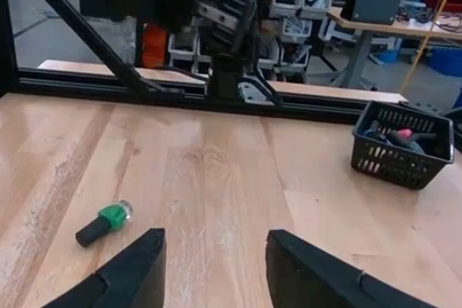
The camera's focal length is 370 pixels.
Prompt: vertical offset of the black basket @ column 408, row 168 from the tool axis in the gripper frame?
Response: 88 mm down

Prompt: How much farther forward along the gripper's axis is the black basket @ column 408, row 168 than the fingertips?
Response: 322 mm

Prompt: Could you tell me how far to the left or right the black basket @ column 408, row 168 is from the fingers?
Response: 264 mm to the right

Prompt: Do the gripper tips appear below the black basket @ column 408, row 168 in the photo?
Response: yes

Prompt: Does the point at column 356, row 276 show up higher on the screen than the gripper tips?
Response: no

